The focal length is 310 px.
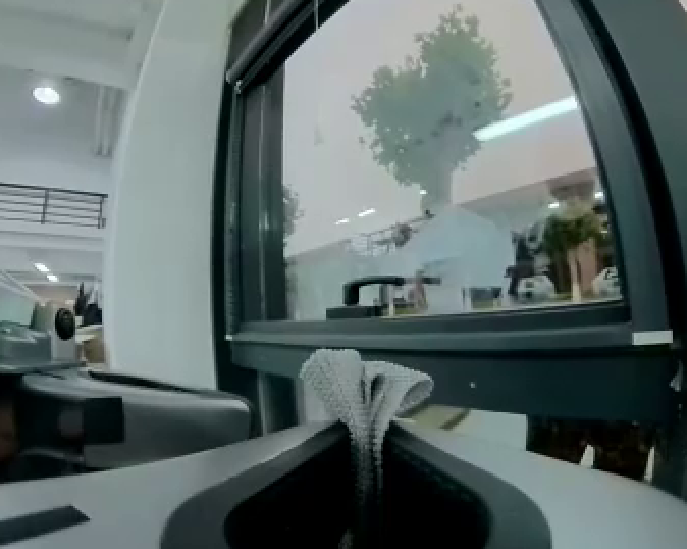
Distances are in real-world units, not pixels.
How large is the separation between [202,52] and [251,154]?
41.3cm

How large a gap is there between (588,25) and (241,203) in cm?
81.7

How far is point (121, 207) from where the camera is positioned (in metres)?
0.670

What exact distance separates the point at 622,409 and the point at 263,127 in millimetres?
992

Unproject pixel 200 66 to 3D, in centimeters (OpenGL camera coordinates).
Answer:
(-46.3, 64.8, -82.5)

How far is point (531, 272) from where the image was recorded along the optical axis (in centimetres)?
34.7

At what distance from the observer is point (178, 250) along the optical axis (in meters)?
0.753

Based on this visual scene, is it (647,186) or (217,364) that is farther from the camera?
(217,364)

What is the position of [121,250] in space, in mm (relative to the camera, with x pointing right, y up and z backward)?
(-533, 55, -664)

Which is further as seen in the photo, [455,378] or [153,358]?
[153,358]

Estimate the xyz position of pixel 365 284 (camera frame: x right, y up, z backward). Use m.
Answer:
(0.035, -0.016, -0.487)

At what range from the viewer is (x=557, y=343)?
0.764 ft

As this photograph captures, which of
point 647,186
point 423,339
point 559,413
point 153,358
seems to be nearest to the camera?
point 647,186

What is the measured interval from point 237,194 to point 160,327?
39.7 cm

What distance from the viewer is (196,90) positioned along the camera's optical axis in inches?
32.07

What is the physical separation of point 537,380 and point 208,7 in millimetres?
1371

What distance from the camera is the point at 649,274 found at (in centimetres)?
17.6

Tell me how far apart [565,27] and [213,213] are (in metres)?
0.843

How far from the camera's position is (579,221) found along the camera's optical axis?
0.300 metres

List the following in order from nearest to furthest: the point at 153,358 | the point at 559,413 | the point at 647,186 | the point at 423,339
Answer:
the point at 647,186
the point at 559,413
the point at 423,339
the point at 153,358

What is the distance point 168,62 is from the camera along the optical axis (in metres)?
0.758

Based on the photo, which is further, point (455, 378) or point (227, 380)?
point (227, 380)

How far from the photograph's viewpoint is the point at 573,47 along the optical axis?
208 millimetres
